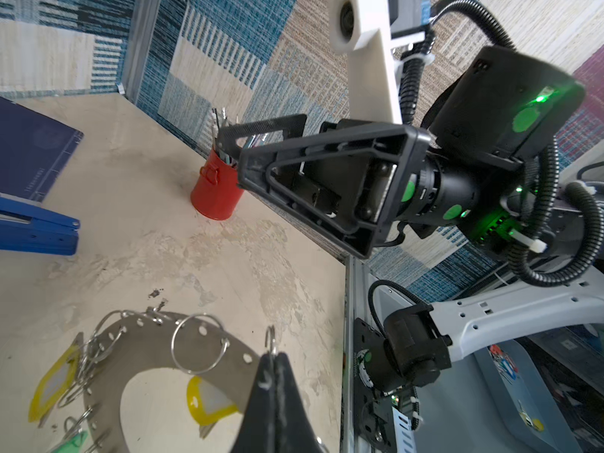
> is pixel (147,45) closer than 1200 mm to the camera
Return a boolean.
true
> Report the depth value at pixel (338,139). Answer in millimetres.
119 mm, roughly.
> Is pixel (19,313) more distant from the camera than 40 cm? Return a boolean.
false
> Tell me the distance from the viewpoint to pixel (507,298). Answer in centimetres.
Roughly 36.6 cm.
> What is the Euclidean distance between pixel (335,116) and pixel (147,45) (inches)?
~19.2 in
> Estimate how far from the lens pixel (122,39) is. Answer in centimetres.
About 53.6 cm.
